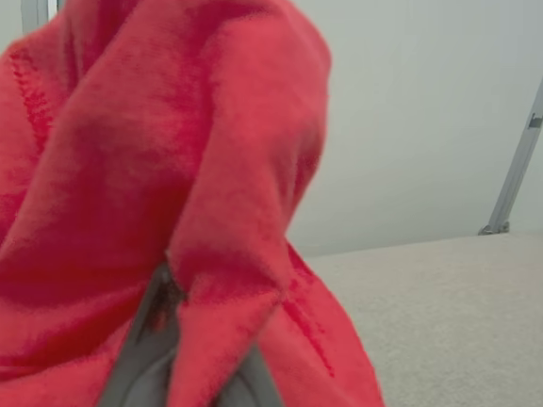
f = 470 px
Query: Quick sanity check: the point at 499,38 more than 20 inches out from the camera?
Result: Yes
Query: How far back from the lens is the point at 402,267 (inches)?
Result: About 20.4 inches
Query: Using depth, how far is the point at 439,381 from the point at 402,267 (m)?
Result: About 0.187 meters
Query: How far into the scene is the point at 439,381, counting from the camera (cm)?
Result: About 34.1 centimeters
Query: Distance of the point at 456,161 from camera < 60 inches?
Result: Yes
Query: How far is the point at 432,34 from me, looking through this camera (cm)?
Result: About 94.2 centimeters
